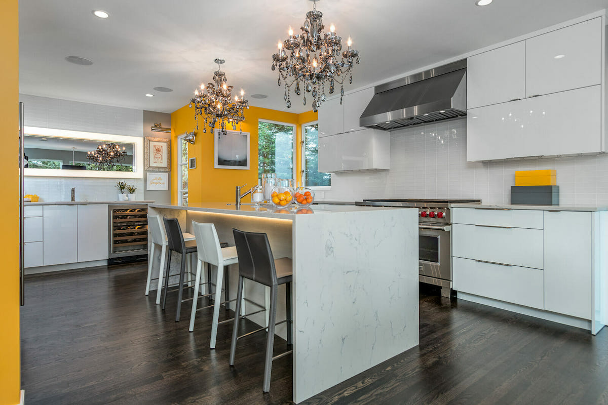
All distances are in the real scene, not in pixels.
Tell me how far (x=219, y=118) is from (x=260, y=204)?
1876 millimetres

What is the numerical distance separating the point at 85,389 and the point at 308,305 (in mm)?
1289

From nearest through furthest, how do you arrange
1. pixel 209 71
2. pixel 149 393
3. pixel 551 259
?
1. pixel 149 393
2. pixel 551 259
3. pixel 209 71

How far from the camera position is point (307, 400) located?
1.79m

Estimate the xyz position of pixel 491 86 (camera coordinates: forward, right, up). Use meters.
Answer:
(3.56, 1.90, 1.18)

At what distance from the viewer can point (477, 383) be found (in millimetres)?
1930

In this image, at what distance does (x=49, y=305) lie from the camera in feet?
10.9

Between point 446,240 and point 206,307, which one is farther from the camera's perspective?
point 446,240

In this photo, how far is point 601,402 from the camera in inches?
69.1

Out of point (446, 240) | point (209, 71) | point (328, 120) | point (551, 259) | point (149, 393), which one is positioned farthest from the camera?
point (328, 120)

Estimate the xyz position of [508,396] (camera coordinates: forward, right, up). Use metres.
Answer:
(1.81, 1.06, -1.00)

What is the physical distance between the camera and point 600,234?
2770mm

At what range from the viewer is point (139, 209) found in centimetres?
566

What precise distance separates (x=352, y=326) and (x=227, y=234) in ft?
5.51

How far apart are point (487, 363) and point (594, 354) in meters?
0.77

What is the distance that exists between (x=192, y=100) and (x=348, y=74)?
1943 mm

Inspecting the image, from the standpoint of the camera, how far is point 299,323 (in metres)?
1.78

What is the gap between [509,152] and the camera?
3.43m

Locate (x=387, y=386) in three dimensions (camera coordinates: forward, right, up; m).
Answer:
(1.92, 0.46, -1.00)

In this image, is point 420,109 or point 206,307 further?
point 420,109

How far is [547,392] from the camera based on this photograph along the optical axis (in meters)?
1.84

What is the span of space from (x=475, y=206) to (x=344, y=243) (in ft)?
6.39
